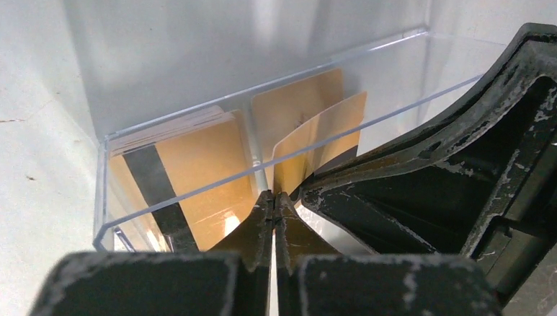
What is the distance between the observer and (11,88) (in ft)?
0.366

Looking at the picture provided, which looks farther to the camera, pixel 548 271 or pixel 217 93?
pixel 217 93

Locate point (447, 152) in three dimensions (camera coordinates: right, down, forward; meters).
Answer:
(0.055, -0.002, 0.100)

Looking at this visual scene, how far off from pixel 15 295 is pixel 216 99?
13.9 centimetres

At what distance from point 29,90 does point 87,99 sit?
19 millimetres

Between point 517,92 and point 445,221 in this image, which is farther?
point 445,221

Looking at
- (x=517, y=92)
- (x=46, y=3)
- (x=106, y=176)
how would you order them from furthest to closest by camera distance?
(x=106, y=176)
(x=46, y=3)
(x=517, y=92)

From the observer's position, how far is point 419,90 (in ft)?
0.691

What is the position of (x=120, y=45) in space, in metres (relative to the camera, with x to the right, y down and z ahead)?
(-0.062, -0.044, 0.120)

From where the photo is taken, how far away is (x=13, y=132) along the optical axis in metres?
0.118

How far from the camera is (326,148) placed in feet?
0.545

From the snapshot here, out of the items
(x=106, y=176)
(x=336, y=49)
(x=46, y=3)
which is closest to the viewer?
(x=46, y=3)

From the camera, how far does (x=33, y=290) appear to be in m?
0.154

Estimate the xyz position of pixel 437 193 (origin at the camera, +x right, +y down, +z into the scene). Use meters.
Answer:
(0.057, 0.013, 0.111)

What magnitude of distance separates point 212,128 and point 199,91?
0.83 inches

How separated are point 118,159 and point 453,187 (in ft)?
0.412

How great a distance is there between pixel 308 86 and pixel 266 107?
1.01 inches

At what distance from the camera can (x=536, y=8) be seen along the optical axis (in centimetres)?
22.4

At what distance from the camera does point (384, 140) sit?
21.9 centimetres

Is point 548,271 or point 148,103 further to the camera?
point 148,103

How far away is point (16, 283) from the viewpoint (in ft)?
0.488

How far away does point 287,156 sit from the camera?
0.464ft

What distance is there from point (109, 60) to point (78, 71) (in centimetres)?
1.2
